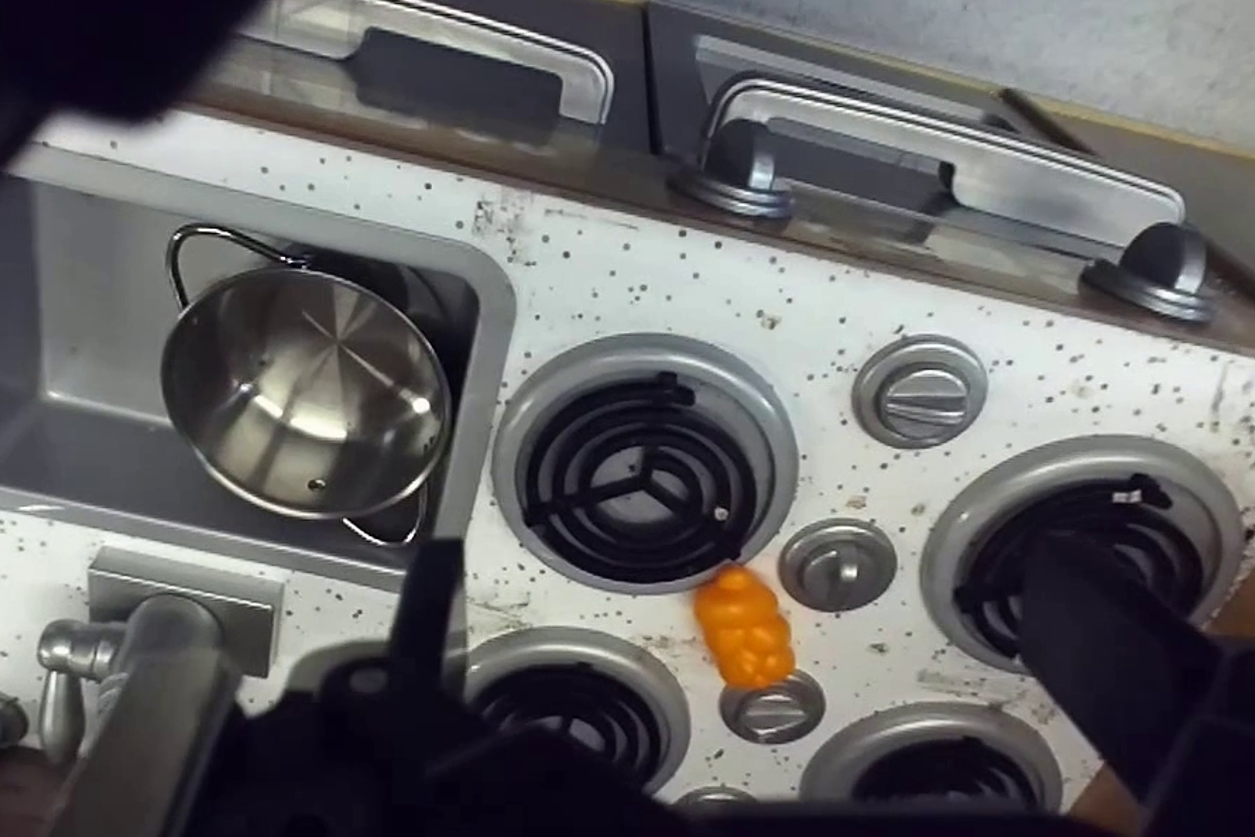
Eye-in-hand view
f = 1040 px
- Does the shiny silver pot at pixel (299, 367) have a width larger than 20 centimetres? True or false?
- false
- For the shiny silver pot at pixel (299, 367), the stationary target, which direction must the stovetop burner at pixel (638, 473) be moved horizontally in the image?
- left
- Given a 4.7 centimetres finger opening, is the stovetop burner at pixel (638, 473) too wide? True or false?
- true
